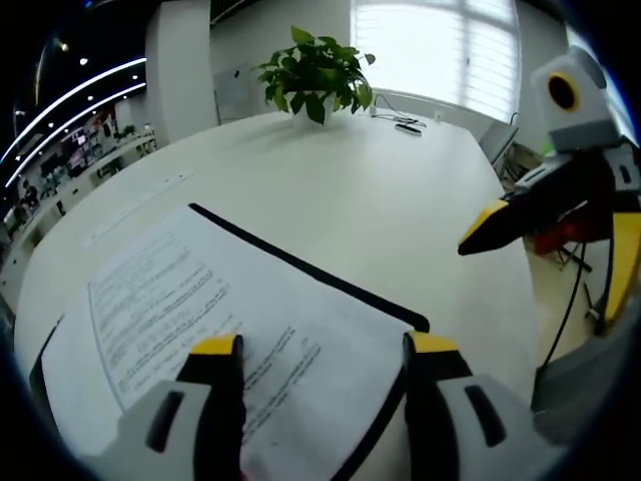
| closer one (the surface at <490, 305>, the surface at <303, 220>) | The surface at <490, 305>. |
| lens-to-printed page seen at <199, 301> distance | 13.6 cm. |
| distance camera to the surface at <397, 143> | 49.7 cm. |
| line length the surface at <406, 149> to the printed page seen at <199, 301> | 51.5 cm. |
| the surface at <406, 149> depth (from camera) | 45.8 cm. |
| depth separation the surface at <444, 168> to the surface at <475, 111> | 94.7 cm. |
